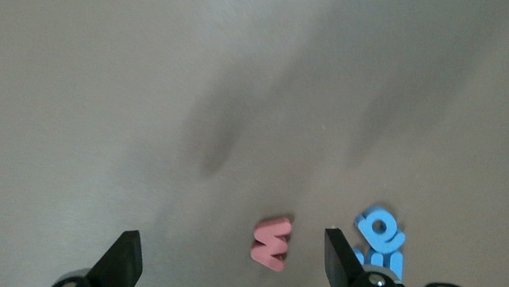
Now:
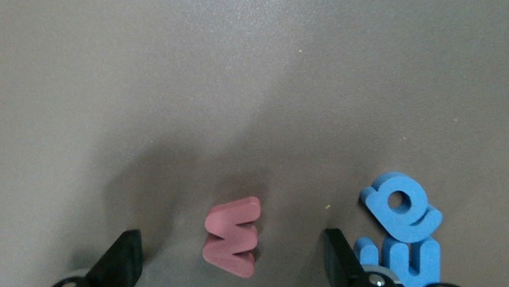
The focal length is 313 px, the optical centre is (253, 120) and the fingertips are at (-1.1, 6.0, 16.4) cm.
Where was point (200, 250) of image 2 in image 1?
[249, 251]
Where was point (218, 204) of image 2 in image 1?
[263, 222]
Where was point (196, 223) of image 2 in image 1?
[246, 233]
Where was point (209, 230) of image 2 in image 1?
[256, 238]
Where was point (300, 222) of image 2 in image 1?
[315, 237]
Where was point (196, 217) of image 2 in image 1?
[247, 229]
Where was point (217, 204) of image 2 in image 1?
[262, 222]
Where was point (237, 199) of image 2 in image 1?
[275, 219]
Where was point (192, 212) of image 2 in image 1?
[245, 226]
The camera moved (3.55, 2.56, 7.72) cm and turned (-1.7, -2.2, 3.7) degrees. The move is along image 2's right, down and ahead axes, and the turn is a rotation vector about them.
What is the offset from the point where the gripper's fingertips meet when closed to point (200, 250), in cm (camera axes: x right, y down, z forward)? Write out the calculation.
Same point in image 1: (249, 251)
Lens distortion: small
Corrected for the turn = (249, 251) rotated by (1.7, 2.2, -3.7) degrees = (269, 240)
Shift in x = 269 - 200 = 69 px
Pixels from centre = 269 - 253 = 16 px
Depth = (focal length * move right - pixels from centre * move ahead) / shift = (313 * 3.55 - 16 * 7.72) / 69 = (1111.15 - 123.52) / 69 = 987.63 / 69 = 14.3 cm
Right of the camera = (x - centre x) * depth / focal length = (200 - 253) * 14.3 / 313 = -2.4 cm
Down from the camera = (y - centre y) * depth / focal length = (250 - 120) * 14.3 / 313 = 5.9 cm
Offset = (right, down, depth) - fingertips = (-2.4, 5.9, 14.3) - (-1.1, 6.0, 16.4) = (-1.3, -0.1, -2.1) cm
If I closed now, would that point be between the fingertips? yes
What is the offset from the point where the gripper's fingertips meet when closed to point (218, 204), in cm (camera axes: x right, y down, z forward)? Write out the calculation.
Same point in image 1: (263, 222)
Lens distortion: small
Corrected for the turn = (263, 222) rotated by (1.7, 2.2, -3.7) degrees = (281, 211)
Shift in x = 281 - 218 = 63 px
Pixels from centre = 281 - 253 = 28 px
Depth = (focal length * move right - pixels from centre * move ahead) / shift = (313 * 3.55 - 28 * 7.72) / 63 = (1111.15 - 216.16) / 63 = 894.99 / 63 = 14.2 cm
Right of the camera = (x - centre x) * depth / focal length = (218 - 253) * 14.2 / 313 = -1.6 cm
Down from the camera = (y - centre y) * depth / focal length = (204 - 120) * 14.2 / 313 = 3.8 cm
Offset = (right, down, depth) - fingertips = (-1.6, 3.8, 14.2) - (-1.1, 6.0, 16.4) = (-0.5, -2.2, -2.2) cm
If I closed now, would that point be between the fingertips? no
